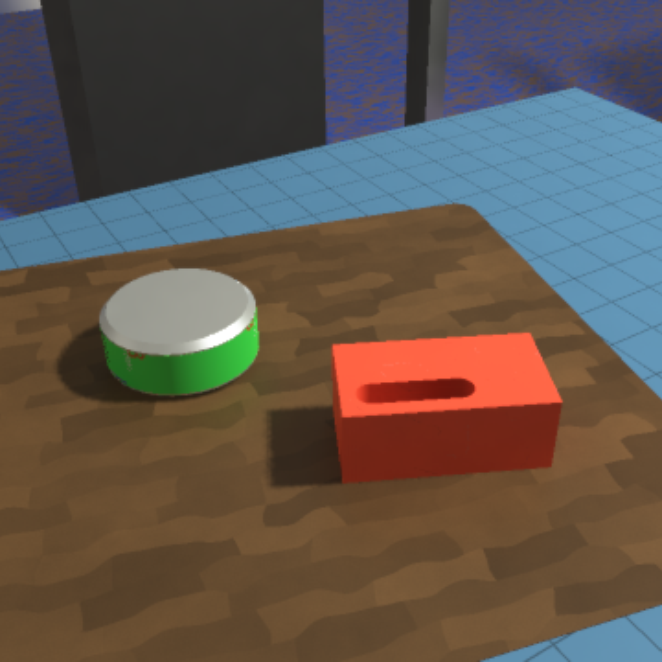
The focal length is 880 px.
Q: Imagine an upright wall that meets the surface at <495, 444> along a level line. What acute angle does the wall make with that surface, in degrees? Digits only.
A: 0
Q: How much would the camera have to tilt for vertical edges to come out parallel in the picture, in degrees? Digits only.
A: 34
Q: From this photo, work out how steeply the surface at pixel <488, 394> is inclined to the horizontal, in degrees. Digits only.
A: 0
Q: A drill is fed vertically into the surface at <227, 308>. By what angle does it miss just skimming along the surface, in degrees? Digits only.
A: 90
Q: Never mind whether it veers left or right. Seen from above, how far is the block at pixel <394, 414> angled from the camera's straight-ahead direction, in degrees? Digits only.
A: 86
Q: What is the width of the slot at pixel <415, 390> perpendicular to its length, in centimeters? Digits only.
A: 1.5
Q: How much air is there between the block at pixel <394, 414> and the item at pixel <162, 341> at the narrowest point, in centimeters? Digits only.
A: 5.6
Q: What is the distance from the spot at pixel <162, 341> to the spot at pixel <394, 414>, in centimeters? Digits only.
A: 13.5
